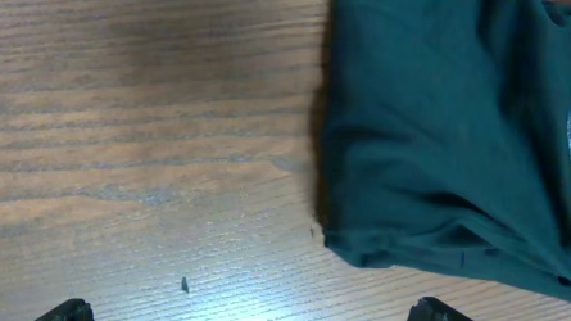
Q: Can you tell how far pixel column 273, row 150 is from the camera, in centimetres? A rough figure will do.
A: Approximately 25 centimetres.
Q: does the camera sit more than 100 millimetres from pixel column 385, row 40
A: yes
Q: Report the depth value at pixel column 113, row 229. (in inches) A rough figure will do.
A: Estimated at 9 inches.
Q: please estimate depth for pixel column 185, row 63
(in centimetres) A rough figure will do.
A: 24 centimetres, roughly.
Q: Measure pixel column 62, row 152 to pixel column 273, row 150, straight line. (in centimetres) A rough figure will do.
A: Best guess: 12 centimetres.
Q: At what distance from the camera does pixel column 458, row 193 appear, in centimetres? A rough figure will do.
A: The depth is 25 centimetres.
